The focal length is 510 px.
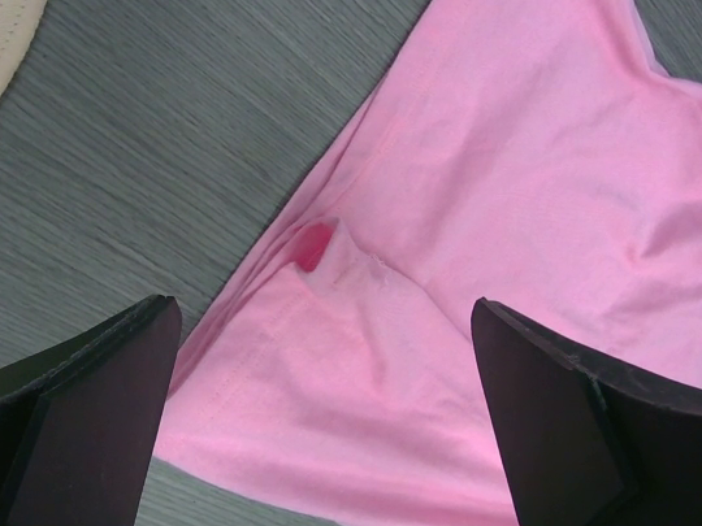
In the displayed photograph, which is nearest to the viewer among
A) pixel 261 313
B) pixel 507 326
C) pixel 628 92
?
pixel 507 326

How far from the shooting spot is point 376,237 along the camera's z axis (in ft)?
0.815

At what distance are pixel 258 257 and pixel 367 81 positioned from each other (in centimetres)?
9.5

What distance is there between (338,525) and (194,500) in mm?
81

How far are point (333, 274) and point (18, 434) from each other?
175 millimetres

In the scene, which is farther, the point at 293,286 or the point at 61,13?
the point at 293,286

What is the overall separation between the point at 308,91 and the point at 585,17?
0.158 meters

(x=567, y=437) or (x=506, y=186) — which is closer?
(x=567, y=437)

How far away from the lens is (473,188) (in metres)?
0.263

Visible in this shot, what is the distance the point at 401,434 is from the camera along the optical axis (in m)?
0.269

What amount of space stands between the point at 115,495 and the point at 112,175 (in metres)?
0.136

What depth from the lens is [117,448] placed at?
106 millimetres

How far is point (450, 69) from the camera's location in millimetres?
245

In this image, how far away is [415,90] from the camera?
0.240 metres

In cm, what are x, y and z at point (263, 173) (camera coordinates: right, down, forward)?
(-3.9, -4.0, 22.4)

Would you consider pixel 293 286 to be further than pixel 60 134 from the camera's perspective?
Yes

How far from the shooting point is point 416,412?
0.890 ft

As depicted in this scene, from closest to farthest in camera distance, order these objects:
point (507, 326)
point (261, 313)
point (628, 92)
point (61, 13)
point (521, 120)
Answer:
point (507, 326) < point (61, 13) < point (261, 313) < point (521, 120) < point (628, 92)

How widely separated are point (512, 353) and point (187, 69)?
0.550 feet

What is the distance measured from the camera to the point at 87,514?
0.093m

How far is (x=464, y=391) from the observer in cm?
28.3

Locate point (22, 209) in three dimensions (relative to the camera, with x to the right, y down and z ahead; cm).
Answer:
(-12.8, -2.1, 19.3)

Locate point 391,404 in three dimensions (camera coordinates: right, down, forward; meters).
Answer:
(0.021, 0.072, 0.264)
